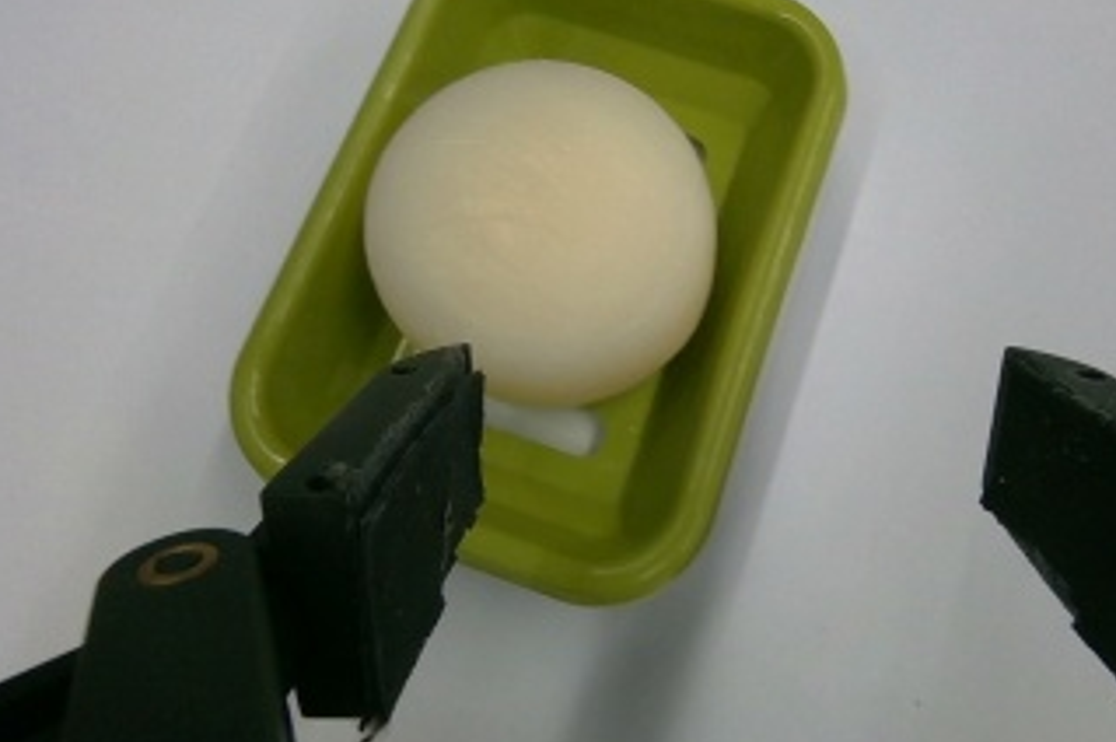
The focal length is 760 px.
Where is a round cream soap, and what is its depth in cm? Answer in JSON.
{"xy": [540, 208], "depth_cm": 13.5}
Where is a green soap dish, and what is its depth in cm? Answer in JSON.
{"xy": [592, 526], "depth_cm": 15.8}
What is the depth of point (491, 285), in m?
0.134
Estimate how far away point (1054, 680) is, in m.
0.163
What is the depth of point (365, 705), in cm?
6.8
